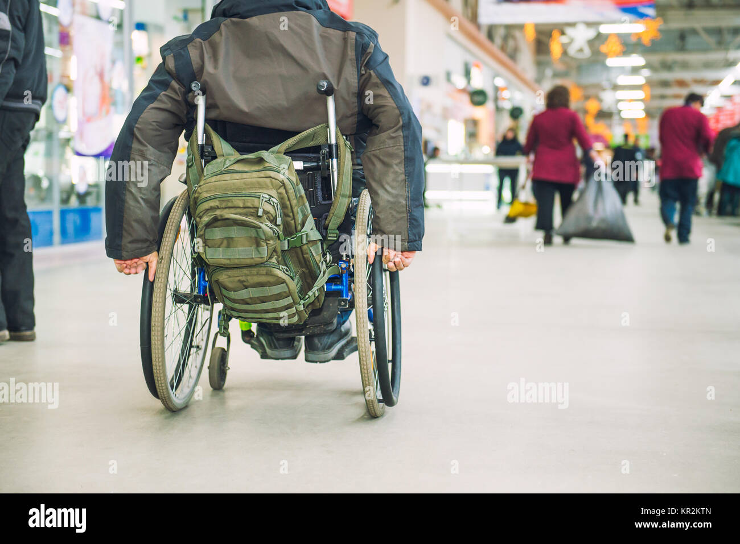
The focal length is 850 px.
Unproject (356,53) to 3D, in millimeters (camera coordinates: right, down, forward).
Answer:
(-38, -616, 2396)

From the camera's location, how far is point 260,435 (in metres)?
2.42

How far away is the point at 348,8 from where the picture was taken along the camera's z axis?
10.8 meters

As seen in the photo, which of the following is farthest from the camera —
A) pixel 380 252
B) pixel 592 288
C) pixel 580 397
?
pixel 592 288

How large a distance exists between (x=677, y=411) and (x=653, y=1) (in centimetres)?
891

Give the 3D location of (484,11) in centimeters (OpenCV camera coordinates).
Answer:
(143, -325, 1062)

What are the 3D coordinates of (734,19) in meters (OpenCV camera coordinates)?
(10.56, -7.32, 24.64)

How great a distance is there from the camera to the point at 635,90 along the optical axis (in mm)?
37781

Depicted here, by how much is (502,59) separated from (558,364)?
78.9ft

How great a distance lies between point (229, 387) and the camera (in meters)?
2.98

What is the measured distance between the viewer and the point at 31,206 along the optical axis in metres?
7.09

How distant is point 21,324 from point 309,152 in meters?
1.84

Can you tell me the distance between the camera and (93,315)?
442cm

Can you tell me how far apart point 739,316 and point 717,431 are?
2.38 metres

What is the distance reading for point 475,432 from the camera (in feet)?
8.09

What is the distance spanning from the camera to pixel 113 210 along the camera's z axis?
7.79 feet

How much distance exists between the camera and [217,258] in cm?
226

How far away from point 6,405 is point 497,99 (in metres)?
21.8

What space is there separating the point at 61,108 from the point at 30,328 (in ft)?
13.8

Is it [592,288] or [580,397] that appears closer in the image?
[580,397]

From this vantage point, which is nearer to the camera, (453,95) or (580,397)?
(580,397)
